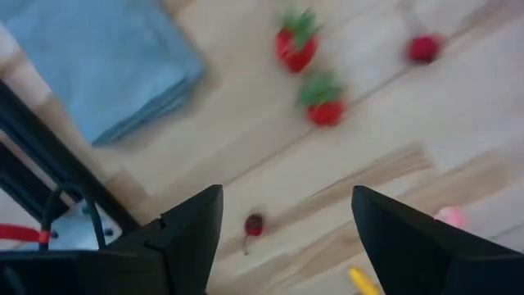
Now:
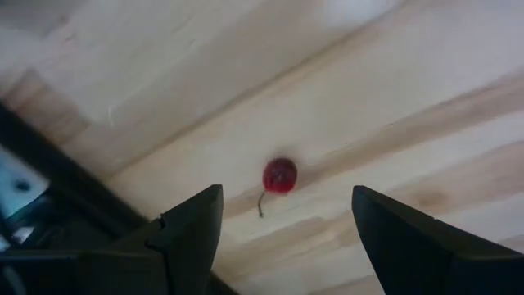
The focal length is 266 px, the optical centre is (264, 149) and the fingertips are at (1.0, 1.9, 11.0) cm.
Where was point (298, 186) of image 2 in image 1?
[267, 231]
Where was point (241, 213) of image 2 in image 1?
[233, 253]
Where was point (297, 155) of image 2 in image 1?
[265, 212]
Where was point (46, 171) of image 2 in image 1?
[121, 224]
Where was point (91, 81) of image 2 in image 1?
[153, 173]
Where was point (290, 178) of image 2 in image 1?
[259, 225]
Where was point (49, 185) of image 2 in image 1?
[122, 232]
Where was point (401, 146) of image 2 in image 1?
[325, 204]
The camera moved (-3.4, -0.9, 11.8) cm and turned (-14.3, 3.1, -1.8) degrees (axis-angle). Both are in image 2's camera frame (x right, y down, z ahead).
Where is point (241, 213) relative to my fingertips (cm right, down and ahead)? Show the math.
In image 1: (233, 253)
Lens distortion: small
Corrected for the turn = (233, 253) rotated by (14.3, -3.1, 1.8) degrees = (219, 181)
Shift in y = 181 - 213 = -32 px
Pixels from centre = 181 - 149 = 32 px
Depth = (focal length * move down - pixels from centre * move ahead) / shift = (266 * (-0.9) - 32 * 11.8) / (-32) = (-239.4 - 377.6) / (-32) = -617 / (-32) = 19.3 cm
Right of the camera = (x - centre x) * depth / focal length = (241 - 264) * 19.3 / 266 = -1.7 cm
Down from the camera = (y - centre y) * depth / focal length = (213 - 149) * 19.3 / 266 = 4.6 cm
From the fingertips = (right, down, depth) - fingertips = (-1.7, 4.6, 19.3) - (1.0, 1.9, 11.0) = (-2.7, 2.7, 8.3) cm
Is that point where the fingertips would close? no
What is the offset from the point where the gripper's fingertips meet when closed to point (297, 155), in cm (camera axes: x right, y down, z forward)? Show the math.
In image 1: (265, 212)
Lens distortion: small
Corrected for the turn = (265, 212) rotated by (14.3, -3.1, 1.8) degrees = (250, 144)
Shift in x = 250 - 297 = -47 px
Pixels from centre = 250 - 264 = -14 px
Depth = (focal length * move right - pixels from centre * move ahead) / shift = (266 * (-3.4) - (-14) * 11.8) / (-47) = (-904.4 - (-165.2)) / (-47) = -739.2 / (-47) = 15.7 cm
Right of the camera = (x - centre x) * depth / focal length = (297 - 264) * 15.7 / 266 = 1.9 cm
Down from the camera = (y - centre y) * depth / focal length = (155 - 149) * 15.7 / 266 = 0.4 cm
From the fingertips = (right, down, depth) - fingertips = (1.9, 0.4, 15.7) - (1.0, 1.9, 11.0) = (0.9, -1.5, 4.7) cm
Is that point where the fingertips would close? no
